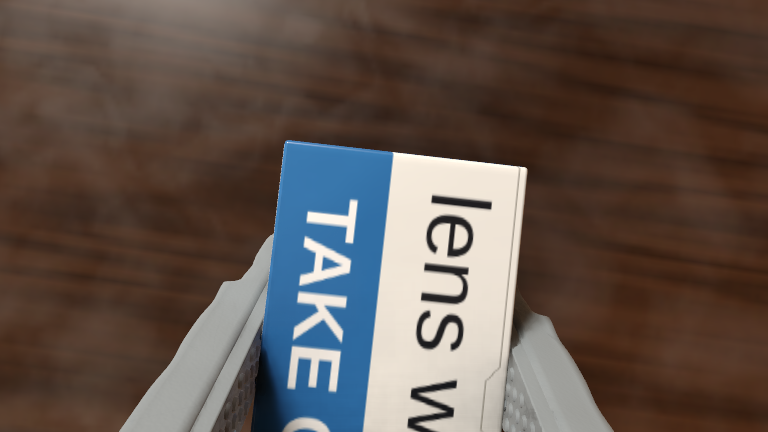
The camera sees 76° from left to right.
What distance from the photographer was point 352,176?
0.112m

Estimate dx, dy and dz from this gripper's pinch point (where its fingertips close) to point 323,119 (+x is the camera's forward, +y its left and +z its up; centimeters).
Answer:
(4.7, 2.7, 5.9)

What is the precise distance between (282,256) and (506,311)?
0.052 m

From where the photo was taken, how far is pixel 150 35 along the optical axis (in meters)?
0.213

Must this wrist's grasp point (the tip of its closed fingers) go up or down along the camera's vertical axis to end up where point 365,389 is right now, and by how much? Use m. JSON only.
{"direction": "down", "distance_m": 0.022}

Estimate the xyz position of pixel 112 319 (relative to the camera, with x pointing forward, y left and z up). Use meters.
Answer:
(0.208, 0.115, -0.044)

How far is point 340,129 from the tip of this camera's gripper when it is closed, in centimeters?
7.5

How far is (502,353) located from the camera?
0.112 metres

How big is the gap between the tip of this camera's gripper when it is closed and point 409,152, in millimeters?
66

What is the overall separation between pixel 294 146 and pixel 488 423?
0.077 meters

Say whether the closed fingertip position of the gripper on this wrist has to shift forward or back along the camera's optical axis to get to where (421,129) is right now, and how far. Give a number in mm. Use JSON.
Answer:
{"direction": "forward", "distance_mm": 48}

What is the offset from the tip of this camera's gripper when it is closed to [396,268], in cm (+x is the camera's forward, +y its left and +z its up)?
(-5.6, -0.2, 0.5)

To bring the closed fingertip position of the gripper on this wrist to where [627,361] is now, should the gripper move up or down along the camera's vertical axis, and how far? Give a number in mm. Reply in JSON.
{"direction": "down", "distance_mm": 46}

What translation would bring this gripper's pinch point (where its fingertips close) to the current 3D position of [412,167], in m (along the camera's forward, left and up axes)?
(-0.055, -0.006, 0.028)

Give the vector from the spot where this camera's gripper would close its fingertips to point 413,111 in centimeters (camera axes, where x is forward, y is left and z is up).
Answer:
(4.8, -1.2, 6.3)

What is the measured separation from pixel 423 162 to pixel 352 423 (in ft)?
0.200

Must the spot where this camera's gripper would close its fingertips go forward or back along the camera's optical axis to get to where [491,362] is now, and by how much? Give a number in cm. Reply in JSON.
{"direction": "back", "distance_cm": 5.6}

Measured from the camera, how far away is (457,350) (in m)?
0.111

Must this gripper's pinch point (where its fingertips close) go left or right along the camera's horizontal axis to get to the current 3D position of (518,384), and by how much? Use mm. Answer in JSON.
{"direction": "right", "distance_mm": 28}

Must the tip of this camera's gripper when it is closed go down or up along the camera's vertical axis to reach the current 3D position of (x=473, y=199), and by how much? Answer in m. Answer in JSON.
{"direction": "up", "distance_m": 0.021}
